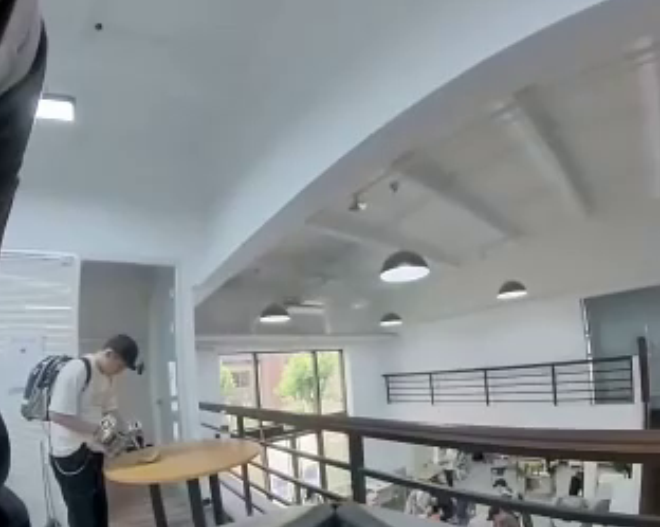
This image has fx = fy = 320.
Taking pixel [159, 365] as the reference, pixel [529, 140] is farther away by 0.59 meters.
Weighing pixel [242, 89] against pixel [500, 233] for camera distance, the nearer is pixel [242, 89].
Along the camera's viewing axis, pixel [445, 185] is 3.95 meters out.
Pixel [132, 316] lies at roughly 2.58 meters from the camera.
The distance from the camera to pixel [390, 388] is 6.71 meters.
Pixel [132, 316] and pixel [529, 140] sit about 4.30 meters from each other.
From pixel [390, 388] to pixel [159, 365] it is 5.40 meters.
